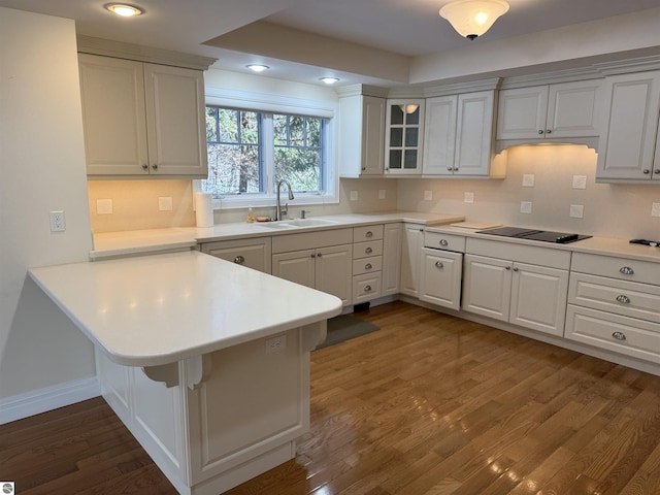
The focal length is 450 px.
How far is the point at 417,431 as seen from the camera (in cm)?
240

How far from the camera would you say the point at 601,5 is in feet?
9.21

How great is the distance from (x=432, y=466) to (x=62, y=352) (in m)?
2.15

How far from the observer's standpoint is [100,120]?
285 cm

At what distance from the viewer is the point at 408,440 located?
7.61 feet

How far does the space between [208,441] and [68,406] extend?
1.34 metres

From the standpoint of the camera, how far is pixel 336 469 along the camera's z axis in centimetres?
209

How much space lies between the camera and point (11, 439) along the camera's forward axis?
2312mm

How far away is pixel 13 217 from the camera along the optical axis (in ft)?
7.79

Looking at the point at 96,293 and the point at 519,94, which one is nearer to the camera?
the point at 96,293

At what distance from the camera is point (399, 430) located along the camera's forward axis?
2404 mm

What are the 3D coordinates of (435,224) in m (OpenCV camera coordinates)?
(1.01, -0.22, 4.34)

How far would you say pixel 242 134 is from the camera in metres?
4.00

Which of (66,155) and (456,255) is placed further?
(456,255)

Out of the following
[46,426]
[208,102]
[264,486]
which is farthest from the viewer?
[208,102]

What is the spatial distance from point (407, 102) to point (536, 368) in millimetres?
2709

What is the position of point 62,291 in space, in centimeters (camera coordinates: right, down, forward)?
(-120, 20, 203)

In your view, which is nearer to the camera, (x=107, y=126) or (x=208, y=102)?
(x=107, y=126)

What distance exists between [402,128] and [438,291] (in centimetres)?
166

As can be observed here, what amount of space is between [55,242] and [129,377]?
0.91 m

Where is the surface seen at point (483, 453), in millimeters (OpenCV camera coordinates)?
(751, 1009, 2219)

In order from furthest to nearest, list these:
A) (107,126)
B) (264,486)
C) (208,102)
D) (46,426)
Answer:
(208,102)
(107,126)
(46,426)
(264,486)

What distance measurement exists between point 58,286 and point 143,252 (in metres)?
0.67
